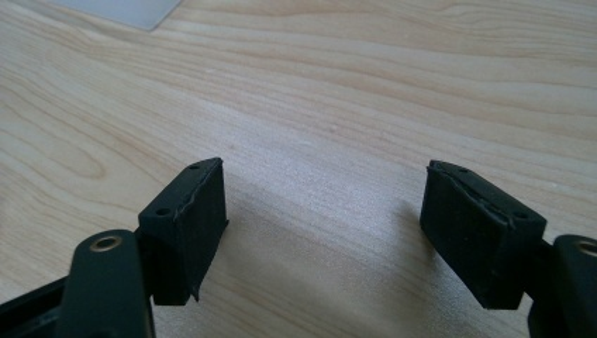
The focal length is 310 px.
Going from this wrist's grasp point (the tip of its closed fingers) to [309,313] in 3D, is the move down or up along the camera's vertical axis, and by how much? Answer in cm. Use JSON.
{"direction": "down", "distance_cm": 3.8}

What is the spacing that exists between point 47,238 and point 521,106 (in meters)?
0.191

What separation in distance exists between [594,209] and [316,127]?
10.4cm

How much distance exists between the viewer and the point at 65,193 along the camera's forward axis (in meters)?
0.114

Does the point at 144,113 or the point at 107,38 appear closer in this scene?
the point at 144,113

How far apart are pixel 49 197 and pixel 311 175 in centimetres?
9.8

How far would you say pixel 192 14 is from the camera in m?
0.162

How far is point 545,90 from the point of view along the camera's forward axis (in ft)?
0.438

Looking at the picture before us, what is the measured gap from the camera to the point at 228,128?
0.415 ft

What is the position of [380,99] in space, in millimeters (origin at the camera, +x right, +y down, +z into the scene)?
(36, -30, 132)

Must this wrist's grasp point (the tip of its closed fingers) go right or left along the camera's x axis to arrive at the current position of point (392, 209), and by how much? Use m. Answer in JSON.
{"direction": "right", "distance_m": 0.025}

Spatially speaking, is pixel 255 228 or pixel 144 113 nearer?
pixel 255 228

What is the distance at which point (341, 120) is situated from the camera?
0.128 metres

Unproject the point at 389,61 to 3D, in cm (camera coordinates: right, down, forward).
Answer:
(4.3, -5.0, 14.3)

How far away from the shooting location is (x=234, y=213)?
0.359 feet

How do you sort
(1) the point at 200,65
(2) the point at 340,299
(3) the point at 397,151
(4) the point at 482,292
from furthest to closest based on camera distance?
1. (1) the point at 200,65
2. (3) the point at 397,151
3. (2) the point at 340,299
4. (4) the point at 482,292

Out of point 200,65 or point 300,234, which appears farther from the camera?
point 200,65

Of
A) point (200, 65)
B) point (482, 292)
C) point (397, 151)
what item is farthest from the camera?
point (200, 65)

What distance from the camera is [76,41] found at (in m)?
0.154

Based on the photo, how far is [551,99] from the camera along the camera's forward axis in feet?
0.431

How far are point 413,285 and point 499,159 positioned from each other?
6.1cm

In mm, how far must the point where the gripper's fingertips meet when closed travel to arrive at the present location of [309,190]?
5

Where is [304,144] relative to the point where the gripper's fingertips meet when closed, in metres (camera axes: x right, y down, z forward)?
(-0.006, -0.016, 0.010)

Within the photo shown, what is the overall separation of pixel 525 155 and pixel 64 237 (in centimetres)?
17.3

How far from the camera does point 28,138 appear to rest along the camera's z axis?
0.126 metres

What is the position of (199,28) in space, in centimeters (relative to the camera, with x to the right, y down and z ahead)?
(-5.1, -7.2, 15.6)

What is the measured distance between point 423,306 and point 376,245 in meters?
0.022
